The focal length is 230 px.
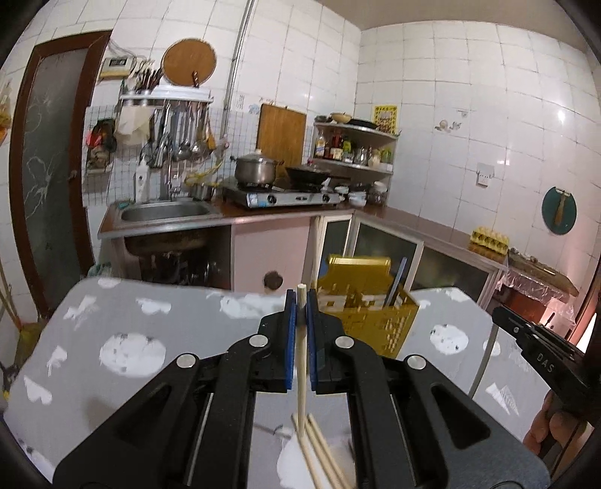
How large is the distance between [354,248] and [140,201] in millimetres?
1464

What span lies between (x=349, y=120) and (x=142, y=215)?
1.641m

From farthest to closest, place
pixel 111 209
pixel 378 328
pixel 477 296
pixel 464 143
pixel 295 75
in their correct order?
pixel 295 75, pixel 464 143, pixel 477 296, pixel 111 209, pixel 378 328

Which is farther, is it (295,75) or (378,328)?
(295,75)

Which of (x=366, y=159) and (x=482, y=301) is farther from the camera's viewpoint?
(x=366, y=159)

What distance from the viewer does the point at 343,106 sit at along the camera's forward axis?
1995 millimetres

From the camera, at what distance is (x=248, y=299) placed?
1.509 feet

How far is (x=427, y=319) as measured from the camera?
457 millimetres

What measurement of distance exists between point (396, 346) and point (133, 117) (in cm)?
140.7

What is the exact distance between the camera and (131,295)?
38.0 centimetres

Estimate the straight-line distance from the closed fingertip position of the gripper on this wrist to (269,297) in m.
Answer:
0.367

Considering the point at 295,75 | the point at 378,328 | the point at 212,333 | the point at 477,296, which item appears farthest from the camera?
the point at 295,75

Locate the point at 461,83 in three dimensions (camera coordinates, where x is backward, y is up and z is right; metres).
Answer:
(-1.226, 1.275, 1.317)

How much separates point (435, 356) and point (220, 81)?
68.15 inches

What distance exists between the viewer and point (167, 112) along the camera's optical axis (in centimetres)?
103.3

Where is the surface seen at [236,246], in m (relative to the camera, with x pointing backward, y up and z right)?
(-1.133, -0.035, -0.321)

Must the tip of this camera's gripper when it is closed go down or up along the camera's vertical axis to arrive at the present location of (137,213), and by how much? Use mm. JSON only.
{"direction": "up", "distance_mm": 163}

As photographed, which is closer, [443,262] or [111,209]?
[111,209]

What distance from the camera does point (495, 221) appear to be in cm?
128.2

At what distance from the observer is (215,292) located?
461mm

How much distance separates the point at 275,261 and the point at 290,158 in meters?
0.891

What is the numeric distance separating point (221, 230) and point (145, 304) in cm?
74.8

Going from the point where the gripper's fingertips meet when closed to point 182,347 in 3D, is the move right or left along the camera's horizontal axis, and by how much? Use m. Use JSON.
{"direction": "left", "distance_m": 0.189}

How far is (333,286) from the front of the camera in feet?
1.129

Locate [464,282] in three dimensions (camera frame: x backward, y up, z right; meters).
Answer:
(-1.104, -0.252, 0.968)

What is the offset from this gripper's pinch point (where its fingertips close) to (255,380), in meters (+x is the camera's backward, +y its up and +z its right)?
(0.070, -0.008, -0.014)

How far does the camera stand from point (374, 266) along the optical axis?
1.140 ft
